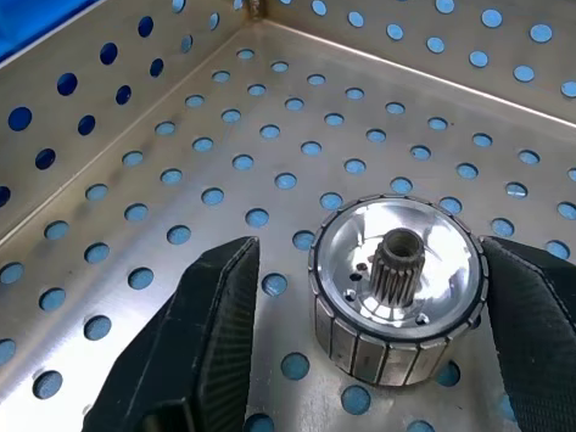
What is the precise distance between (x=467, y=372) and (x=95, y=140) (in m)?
0.118

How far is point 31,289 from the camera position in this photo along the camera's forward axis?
0.397 ft

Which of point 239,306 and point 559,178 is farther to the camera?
point 559,178

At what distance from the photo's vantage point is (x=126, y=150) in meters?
0.148

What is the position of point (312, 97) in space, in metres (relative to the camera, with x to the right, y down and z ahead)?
(0.008, -0.039, 0.158)

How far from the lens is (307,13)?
175 millimetres

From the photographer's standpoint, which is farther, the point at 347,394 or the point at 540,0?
the point at 540,0

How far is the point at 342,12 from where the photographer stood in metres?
0.167

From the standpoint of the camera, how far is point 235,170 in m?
0.141

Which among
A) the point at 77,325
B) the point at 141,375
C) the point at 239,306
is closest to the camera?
the point at 141,375

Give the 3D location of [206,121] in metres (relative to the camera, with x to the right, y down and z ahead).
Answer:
(-0.026, -0.030, 0.154)

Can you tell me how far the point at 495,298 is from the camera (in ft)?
0.321

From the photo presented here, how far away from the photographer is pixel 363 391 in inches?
4.06

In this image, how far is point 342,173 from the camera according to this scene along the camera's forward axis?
0.453 ft

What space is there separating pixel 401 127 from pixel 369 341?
8.1 centimetres

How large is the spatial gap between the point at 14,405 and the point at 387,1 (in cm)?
15.3

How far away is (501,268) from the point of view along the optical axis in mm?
94

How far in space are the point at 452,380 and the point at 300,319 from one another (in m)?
0.036

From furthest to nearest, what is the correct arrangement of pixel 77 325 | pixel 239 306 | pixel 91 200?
1. pixel 91 200
2. pixel 77 325
3. pixel 239 306

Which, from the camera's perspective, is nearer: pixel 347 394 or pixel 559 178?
pixel 347 394

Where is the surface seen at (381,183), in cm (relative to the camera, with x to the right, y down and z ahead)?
(2.7, -0.9, 13.5)

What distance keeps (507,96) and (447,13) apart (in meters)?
0.033

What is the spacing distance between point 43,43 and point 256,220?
68 millimetres
